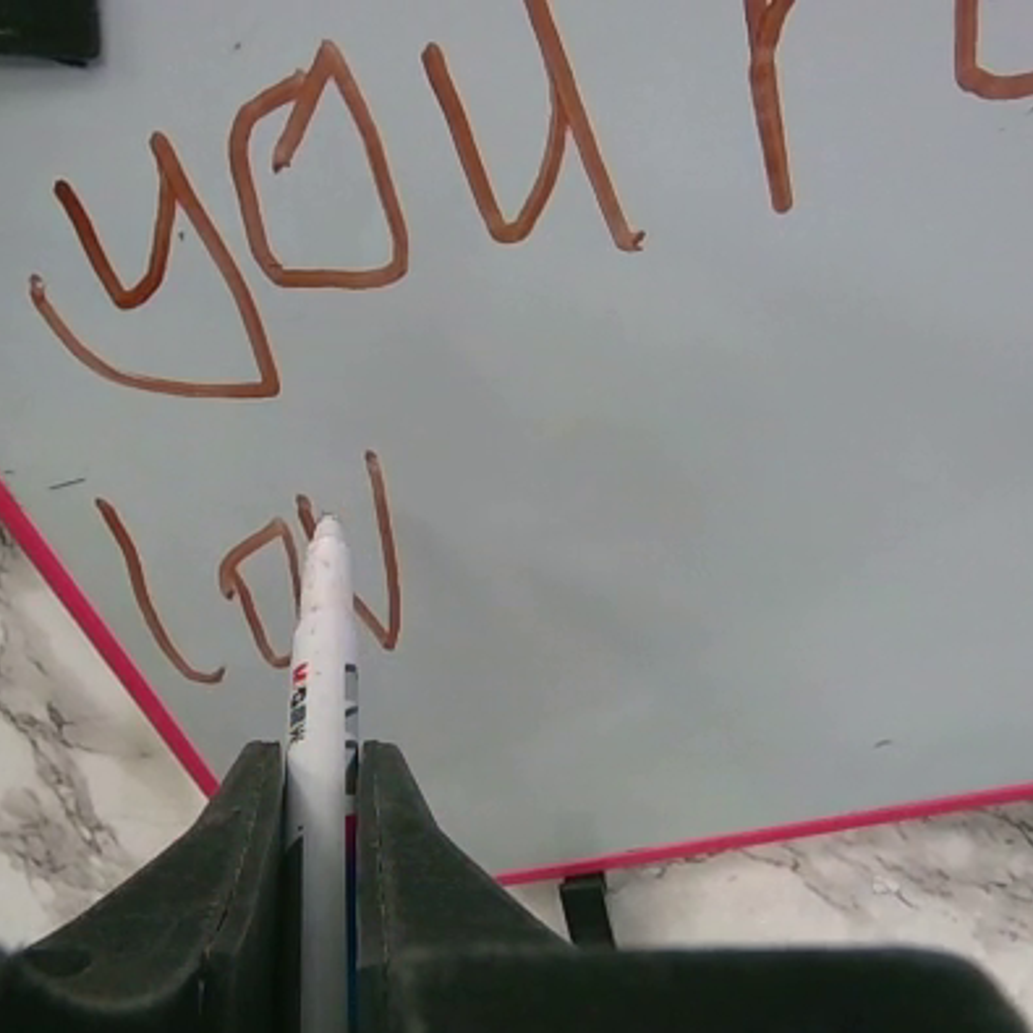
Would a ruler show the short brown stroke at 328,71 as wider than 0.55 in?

Yes.

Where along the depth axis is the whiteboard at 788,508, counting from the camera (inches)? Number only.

9.1

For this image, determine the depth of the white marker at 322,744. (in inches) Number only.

5.4

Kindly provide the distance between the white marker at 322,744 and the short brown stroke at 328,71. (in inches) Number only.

4.6

